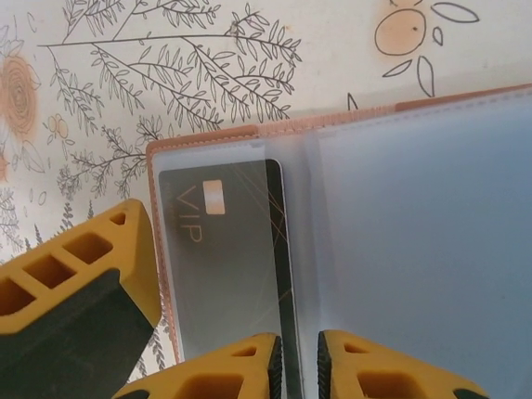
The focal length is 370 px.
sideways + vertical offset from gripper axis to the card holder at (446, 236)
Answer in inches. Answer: 1.4 to the right, 1.1 up
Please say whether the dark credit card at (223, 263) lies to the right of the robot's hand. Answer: no
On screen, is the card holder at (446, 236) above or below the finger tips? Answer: above
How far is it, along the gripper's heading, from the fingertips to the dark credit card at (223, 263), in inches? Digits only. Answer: 1.4
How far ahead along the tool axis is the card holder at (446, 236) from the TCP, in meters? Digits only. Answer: 0.009
